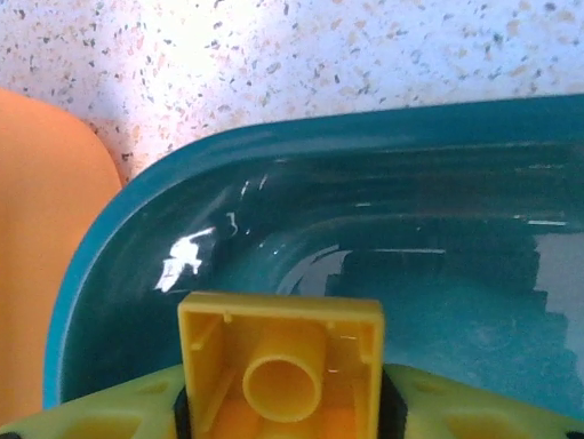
Operator: distance camera the spot at (x=124, y=22)
Answer in millimetres. Number only.
Robot: 159
Operator: Locate the held yellow brick and estimate the distance from the camera (millimetres).
Robot: (x=280, y=369), 79 mm
